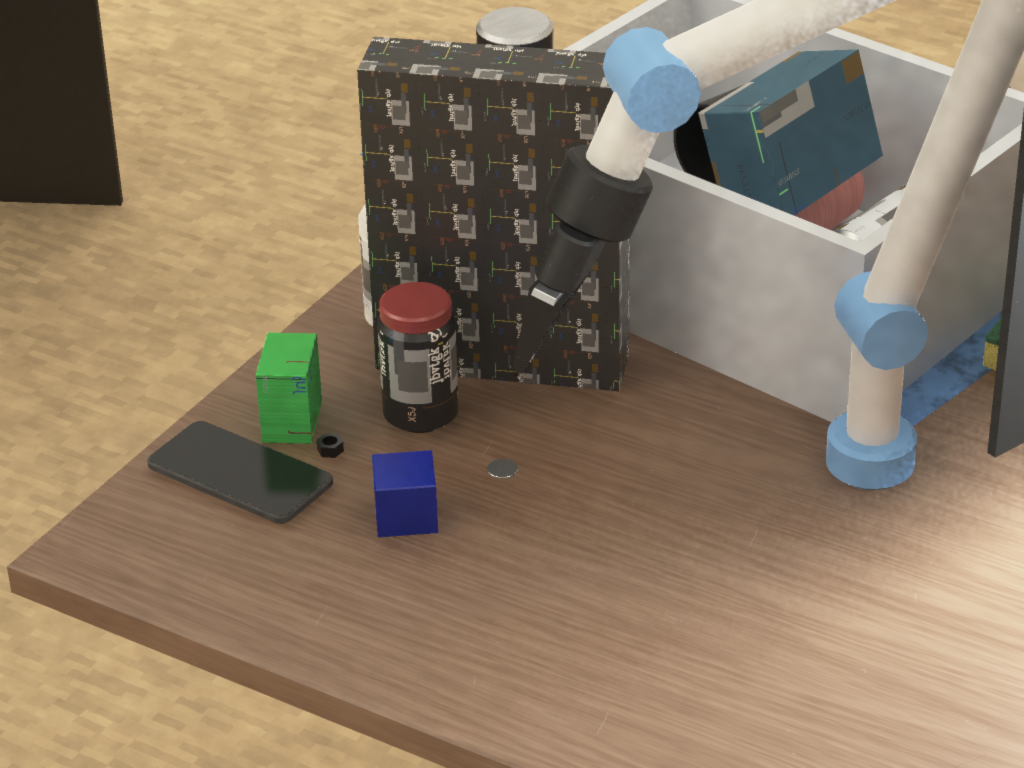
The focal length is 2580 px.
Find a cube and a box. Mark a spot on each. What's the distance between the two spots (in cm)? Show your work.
Cube: at (405, 493), depth ≈ 197.9 cm
Box: at (484, 198), depth ≈ 207.1 cm
Gap across the image ≈ 24.0 cm
Depth gap = 207.1 - 197.9 = 9.2 cm
Total distance = √(gap across the image² + depth gap²) = √(24.0² + 9.2²) = 25.7 cm
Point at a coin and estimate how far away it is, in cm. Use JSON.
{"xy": [502, 468], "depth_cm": 206.9}
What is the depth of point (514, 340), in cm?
214.5
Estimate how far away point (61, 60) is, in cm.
396.4
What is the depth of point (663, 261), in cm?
215.9
